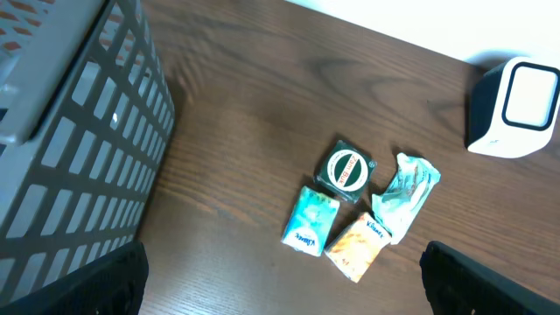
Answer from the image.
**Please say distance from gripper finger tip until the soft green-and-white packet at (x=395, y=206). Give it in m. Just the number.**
0.306

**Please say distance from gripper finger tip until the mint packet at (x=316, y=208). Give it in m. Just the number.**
0.268

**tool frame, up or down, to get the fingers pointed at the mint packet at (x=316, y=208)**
down

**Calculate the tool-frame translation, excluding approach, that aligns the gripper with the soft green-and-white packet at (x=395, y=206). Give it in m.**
0.145 to the right, then 0.143 down

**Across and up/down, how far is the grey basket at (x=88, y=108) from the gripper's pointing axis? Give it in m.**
0.111 to the left, then 0.026 up

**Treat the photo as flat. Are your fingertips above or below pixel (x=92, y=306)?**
above

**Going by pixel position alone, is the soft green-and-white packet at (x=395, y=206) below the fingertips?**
no

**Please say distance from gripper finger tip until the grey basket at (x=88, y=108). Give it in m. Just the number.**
0.143

